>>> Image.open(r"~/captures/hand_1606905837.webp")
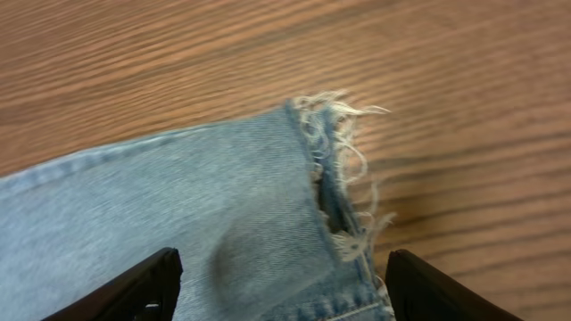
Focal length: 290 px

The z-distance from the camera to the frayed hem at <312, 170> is 15.2 cm.
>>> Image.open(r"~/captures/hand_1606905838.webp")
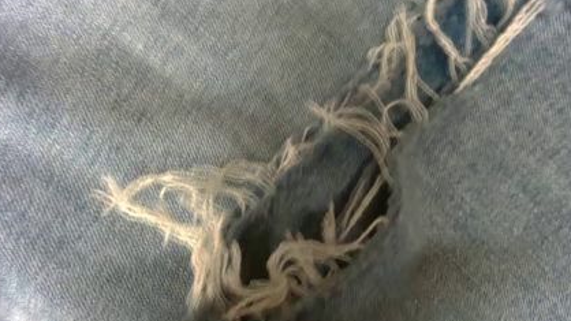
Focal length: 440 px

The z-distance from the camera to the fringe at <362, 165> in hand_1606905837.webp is 14.7 cm.
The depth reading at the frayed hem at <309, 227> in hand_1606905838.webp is 11.8 cm.
